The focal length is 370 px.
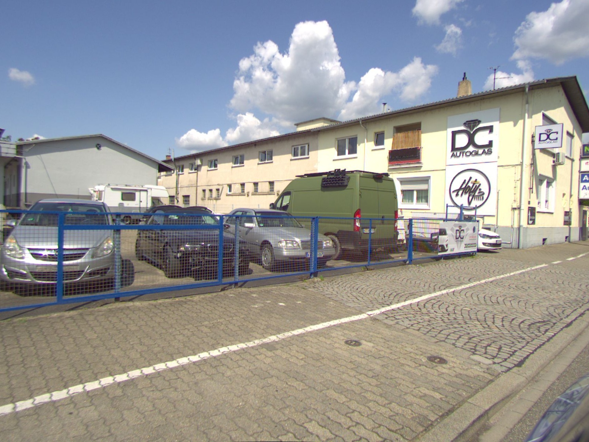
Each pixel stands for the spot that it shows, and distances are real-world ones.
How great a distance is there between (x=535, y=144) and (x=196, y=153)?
30.7 metres

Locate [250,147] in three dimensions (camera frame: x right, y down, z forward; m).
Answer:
(-4.05, -6.38, 32.86)

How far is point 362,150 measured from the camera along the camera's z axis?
78.4ft

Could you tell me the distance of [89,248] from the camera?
5499 millimetres

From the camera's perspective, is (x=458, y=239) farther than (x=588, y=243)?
No

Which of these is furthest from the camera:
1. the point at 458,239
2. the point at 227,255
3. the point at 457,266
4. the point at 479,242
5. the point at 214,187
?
the point at 214,187

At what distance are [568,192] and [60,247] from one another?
1021 inches

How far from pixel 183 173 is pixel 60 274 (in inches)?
1568

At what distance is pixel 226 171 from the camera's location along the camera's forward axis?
35632mm

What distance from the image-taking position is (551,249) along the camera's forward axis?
646 inches

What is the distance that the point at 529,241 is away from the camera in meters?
17.2

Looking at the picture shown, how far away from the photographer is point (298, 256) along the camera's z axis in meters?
8.39

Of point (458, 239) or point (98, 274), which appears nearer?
point (98, 274)

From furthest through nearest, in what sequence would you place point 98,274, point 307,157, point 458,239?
point 307,157 > point 458,239 > point 98,274

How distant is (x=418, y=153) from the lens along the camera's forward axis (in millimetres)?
20976

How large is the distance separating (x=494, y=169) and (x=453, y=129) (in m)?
3.01

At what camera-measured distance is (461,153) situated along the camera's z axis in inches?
761

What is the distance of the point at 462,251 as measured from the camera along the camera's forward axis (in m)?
12.8

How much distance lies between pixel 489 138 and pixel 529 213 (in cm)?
389

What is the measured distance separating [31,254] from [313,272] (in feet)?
17.7

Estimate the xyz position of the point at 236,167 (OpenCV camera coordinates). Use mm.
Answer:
(-5590, -4955, 34449)

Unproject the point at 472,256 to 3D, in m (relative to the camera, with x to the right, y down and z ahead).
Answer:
(6.22, 1.18, 13.14)
